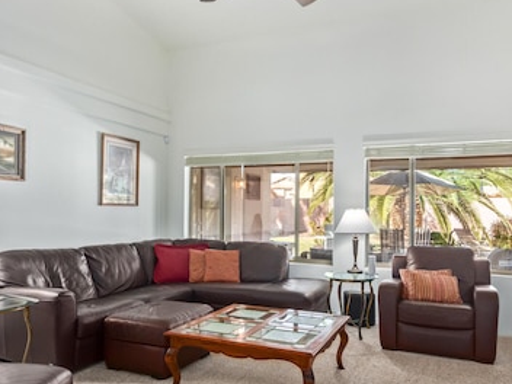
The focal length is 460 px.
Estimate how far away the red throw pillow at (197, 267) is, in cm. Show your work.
Opposite edges: (197, 249), (197, 282)
Real size ≈ 37.9 cm
Apparent size = 282 - 249 = 33 px
Distance from the camera = focal length · real size / apparent size = 460 · 37.9 / 33 = 528.3 cm
